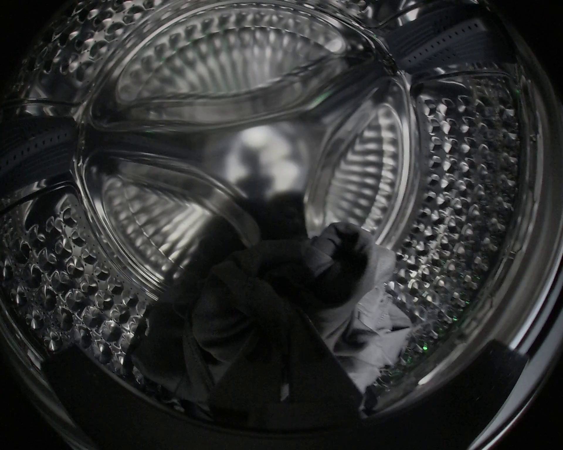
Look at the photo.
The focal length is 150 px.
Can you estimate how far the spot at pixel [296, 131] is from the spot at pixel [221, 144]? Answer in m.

0.069 meters

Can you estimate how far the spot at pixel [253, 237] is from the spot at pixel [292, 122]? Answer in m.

0.119 meters

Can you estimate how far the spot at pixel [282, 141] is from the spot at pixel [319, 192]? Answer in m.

0.064 meters

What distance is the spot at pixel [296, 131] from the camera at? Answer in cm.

12.6 centimeters

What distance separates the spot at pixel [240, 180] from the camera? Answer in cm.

14.0 centimeters

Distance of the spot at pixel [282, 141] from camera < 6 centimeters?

no

